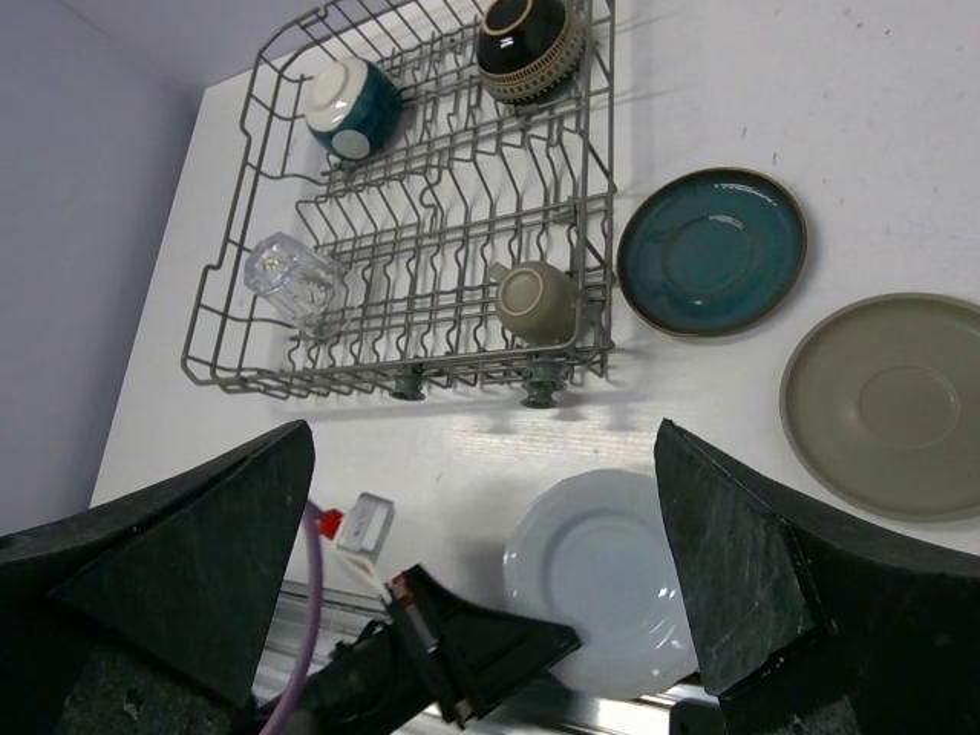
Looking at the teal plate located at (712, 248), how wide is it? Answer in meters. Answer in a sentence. The real width of the teal plate located at (712, 248) is roughly 0.139 meters.
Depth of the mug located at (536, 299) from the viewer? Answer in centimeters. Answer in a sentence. Seen from the camera, the mug located at (536, 299) lies at a depth of 46.1 centimeters.
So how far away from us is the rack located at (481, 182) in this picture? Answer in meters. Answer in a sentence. In camera coordinates, the rack located at (481, 182) has a depth of 0.608 meters.
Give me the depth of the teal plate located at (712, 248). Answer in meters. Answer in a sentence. The teal plate located at (712, 248) is at a depth of 0.466 meters.
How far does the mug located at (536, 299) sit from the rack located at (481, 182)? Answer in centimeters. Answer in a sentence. The segment joining the rack located at (481, 182) and the mug located at (536, 299) has a length of 20.4 centimeters.
